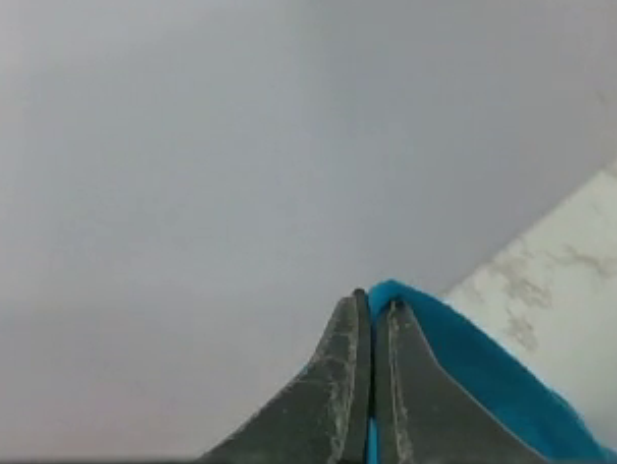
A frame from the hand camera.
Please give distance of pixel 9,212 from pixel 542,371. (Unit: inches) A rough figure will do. Close to 21 in.
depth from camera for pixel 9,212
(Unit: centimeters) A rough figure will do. The depth is 77 cm.
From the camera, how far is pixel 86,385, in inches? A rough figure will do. Maybe 37 in.
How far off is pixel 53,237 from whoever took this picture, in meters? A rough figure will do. It's roughly 0.79 m from the lens.
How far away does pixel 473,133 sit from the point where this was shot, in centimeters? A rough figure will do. Approximately 78 cm.
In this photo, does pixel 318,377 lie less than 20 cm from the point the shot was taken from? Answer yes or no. Yes
